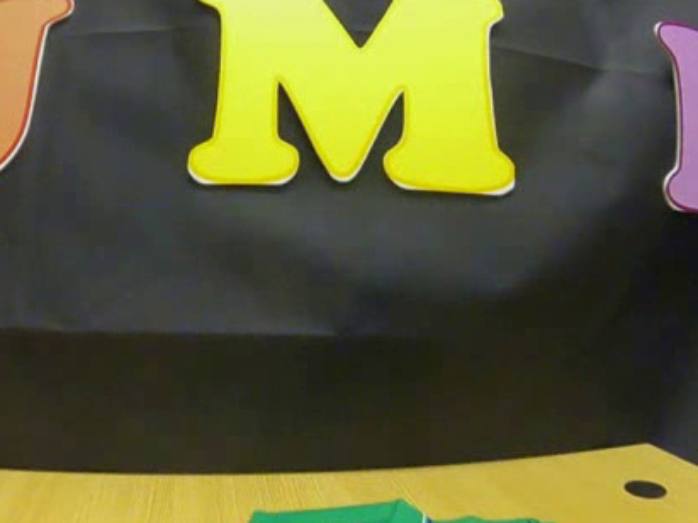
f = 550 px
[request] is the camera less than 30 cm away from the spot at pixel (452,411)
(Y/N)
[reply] N
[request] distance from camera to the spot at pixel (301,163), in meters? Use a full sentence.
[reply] The spot at pixel (301,163) lies at roughly 0.571 m from the camera.
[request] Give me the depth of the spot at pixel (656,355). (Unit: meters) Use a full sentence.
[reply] Relative to the camera, the spot at pixel (656,355) sits at a depth of 0.643 m.
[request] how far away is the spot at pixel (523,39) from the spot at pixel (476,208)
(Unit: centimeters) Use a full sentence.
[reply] distance from the spot at pixel (476,208) to the spot at pixel (523,39) is roughly 29.2 cm
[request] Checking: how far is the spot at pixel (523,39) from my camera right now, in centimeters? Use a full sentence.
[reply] The camera is separated from the spot at pixel (523,39) by 65.2 cm.
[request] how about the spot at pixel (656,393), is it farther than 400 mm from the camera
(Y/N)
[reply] Y
